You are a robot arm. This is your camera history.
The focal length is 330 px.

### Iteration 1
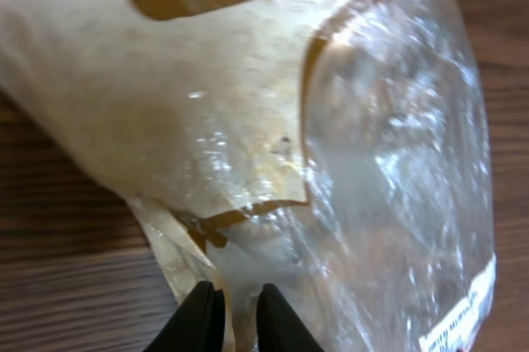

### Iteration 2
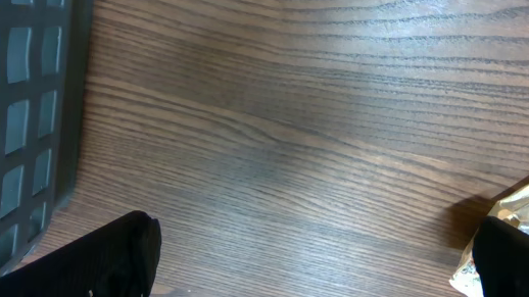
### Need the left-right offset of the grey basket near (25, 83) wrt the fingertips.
left by 14.1 cm

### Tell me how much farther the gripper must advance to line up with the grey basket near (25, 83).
8.1 cm

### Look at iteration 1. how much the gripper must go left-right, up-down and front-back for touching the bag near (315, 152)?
right by 2.9 cm; up by 3.1 cm; forward by 3.8 cm

